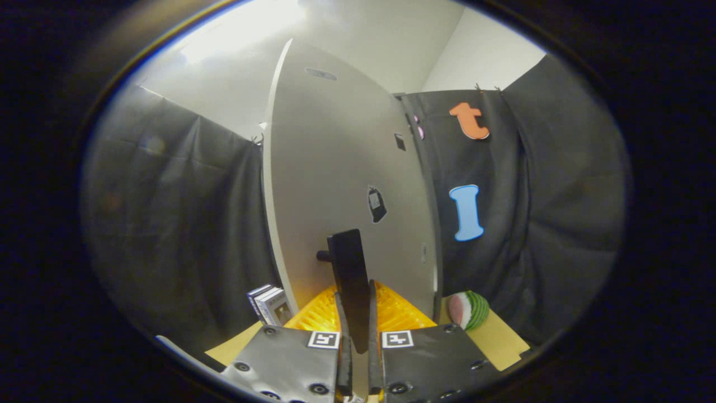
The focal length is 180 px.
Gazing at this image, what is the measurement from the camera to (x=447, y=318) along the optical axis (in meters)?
0.535

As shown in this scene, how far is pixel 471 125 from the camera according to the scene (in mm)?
799

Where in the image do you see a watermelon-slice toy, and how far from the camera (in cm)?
[469,309], 44.7 cm

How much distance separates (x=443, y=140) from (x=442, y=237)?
0.585m

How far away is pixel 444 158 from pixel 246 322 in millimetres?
1442

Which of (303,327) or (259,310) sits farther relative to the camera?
(259,310)

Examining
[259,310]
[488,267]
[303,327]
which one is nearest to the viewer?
[303,327]

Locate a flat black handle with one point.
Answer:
(348, 263)

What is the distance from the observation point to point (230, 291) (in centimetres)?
63.5

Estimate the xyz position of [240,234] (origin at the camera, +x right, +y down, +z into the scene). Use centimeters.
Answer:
(-62.7, 15.2, 78.1)

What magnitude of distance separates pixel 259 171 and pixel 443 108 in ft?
3.902

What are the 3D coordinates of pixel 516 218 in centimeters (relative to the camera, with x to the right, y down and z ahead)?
(81.3, 5.6, 71.5)

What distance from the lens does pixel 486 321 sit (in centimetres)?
41.2

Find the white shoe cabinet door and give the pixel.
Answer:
(335,168)

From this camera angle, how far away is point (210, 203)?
656 millimetres

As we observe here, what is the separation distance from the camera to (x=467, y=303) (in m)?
0.470

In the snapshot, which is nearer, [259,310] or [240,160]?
[259,310]

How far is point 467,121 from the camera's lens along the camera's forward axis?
0.807 meters

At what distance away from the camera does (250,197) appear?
88.6 centimetres

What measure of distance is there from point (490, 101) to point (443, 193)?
2.590 ft
